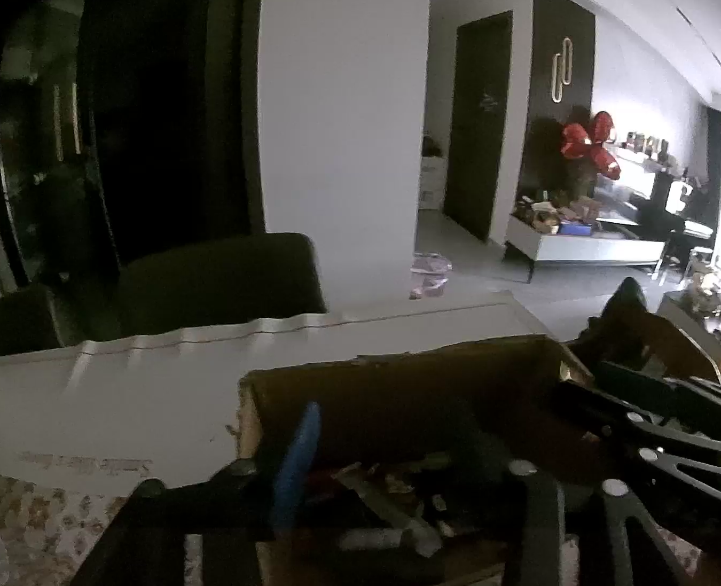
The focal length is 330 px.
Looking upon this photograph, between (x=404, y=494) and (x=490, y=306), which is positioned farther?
(x=490, y=306)

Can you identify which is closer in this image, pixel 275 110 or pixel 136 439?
pixel 136 439

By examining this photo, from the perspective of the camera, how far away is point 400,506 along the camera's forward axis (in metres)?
0.23

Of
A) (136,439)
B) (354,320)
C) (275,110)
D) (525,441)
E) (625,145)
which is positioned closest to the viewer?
(525,441)

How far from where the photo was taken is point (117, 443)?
287 mm

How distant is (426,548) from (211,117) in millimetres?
1379

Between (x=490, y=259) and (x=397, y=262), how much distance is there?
133.3 cm

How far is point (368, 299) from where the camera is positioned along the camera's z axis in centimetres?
146.2

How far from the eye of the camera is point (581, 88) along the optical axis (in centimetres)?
171.6

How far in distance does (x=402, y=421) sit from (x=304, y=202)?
41.42 inches

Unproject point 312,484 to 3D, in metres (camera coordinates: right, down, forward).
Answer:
(-0.044, 0.163, 0.247)

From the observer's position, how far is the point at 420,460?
0.28 m

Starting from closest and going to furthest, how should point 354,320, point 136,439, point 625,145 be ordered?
1. point 136,439
2. point 354,320
3. point 625,145

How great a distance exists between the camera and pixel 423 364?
0.699 ft

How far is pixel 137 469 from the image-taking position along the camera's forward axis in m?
0.26

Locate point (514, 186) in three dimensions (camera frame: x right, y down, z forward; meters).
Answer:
(1.126, -0.820, 2.167)

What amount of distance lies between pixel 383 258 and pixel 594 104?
226.6 cm

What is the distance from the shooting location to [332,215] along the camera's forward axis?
1.22 meters

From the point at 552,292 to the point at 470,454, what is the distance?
91.40 inches

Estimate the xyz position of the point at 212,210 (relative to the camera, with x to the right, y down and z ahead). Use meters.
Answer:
(-0.610, -0.348, 1.234)

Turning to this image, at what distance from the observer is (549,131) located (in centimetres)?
190.2

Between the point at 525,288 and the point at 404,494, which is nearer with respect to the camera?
the point at 404,494

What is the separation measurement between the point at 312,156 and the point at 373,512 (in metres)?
1.10
